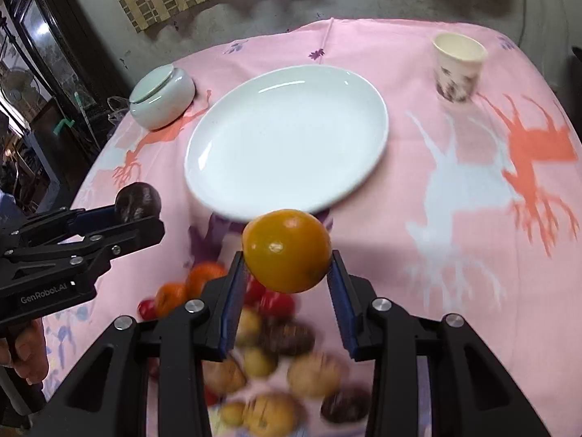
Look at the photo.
Q: Planning a pinch grasp on the orange fruit at 288,257: how wide is it? Report lengths in inches.
A: 1.5
Q: How far back from the lens is the orange fruit at 288,257? Report lengths in inches.
A: 3.9
